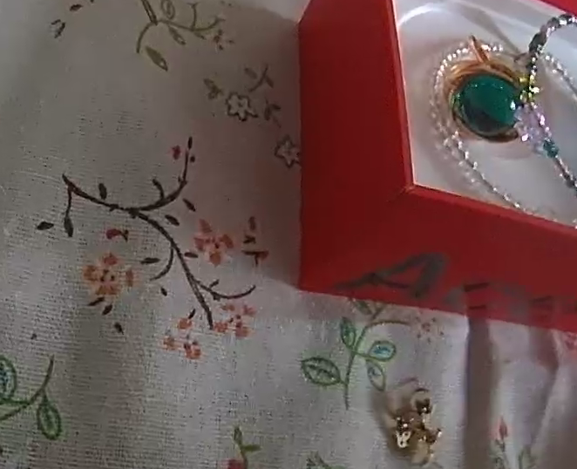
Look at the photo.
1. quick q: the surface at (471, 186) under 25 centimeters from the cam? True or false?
True.
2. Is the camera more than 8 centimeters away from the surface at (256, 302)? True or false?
True.
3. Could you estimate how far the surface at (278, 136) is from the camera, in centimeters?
17.4
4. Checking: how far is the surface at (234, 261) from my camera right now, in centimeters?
15.2
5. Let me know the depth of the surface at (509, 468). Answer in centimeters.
16.1
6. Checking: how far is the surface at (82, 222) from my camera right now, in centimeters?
14.0
